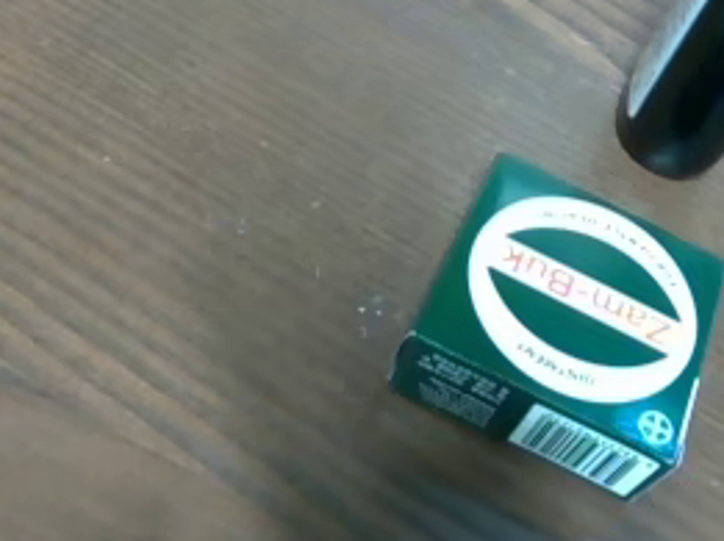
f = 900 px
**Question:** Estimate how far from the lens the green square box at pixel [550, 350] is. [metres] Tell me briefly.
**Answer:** The green square box at pixel [550, 350] sits 0.198 m from the camera.

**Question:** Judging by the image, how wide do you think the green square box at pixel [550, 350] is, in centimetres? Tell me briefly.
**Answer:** The green square box at pixel [550, 350] is roughly 6.3 cm across.

